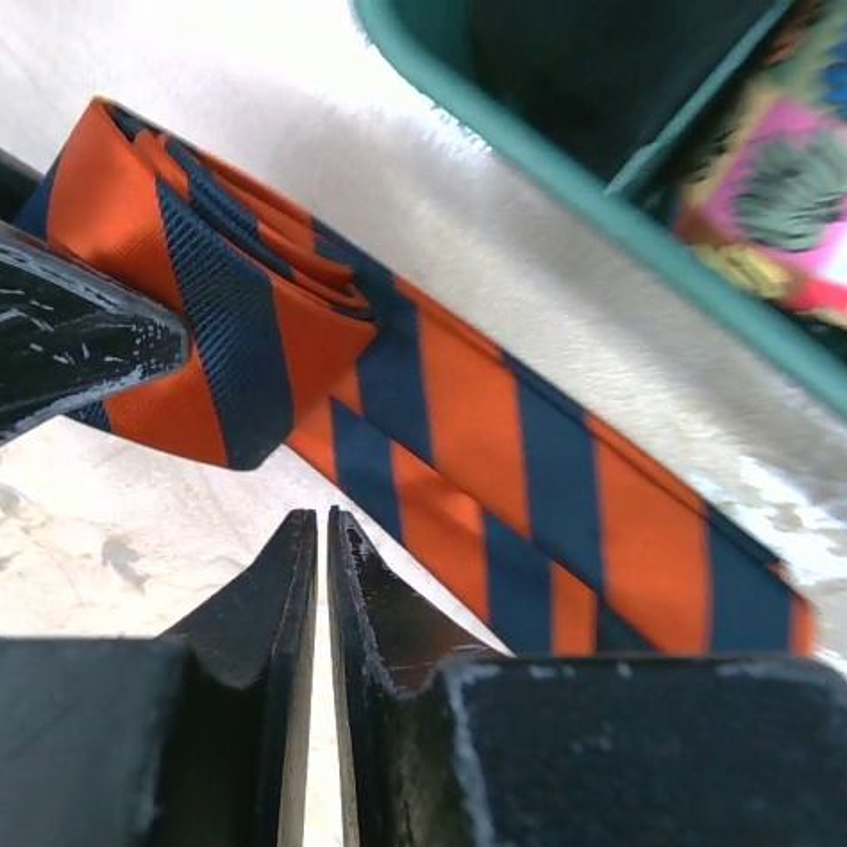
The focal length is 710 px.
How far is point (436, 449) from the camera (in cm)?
20.1
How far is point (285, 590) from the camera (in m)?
0.099
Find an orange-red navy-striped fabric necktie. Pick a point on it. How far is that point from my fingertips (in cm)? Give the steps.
Where the fingertips would meet: pixel (318, 524), depth ≈ 14.9 cm
Orange-red navy-striped fabric necktie: pixel (583, 553), depth ≈ 19.0 cm
Forward = object depth - fingertip depth = 19.0 - 14.9 = 4.1 cm
Right of the fingertips ≈ 7.1 cm
Down from the fingertips ≈ 1.3 cm
Distance = sqrt(forward^2 + right^2 + down^2) = sqrt(4.1^2 + 7.1^2 + 1.3^2) = 8.3 cm
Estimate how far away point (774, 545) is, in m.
0.177
